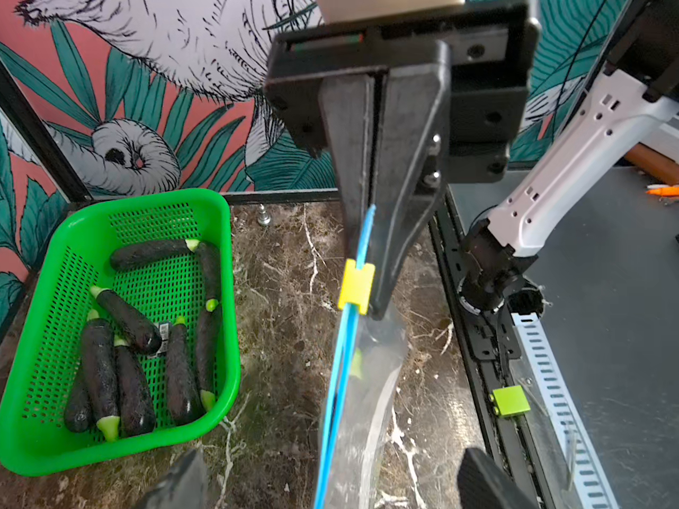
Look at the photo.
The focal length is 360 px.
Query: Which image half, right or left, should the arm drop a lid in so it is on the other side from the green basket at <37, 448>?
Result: right
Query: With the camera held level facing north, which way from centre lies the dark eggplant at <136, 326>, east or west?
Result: west
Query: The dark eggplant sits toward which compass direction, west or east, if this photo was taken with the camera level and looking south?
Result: east
